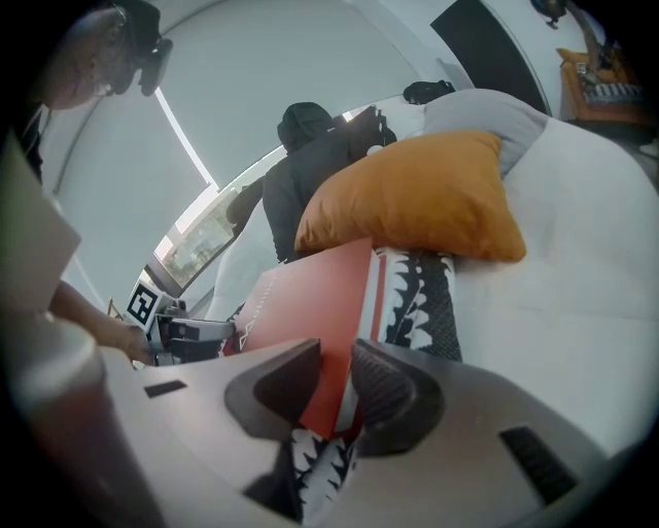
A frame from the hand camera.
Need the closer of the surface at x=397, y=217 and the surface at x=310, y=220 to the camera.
the surface at x=397, y=217

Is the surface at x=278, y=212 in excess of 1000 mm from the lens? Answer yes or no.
no

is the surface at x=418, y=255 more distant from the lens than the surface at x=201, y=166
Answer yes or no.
no

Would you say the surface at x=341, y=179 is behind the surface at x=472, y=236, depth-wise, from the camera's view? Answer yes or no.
yes

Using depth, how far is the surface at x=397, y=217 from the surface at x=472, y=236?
68 mm

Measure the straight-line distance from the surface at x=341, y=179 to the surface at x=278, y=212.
296 mm

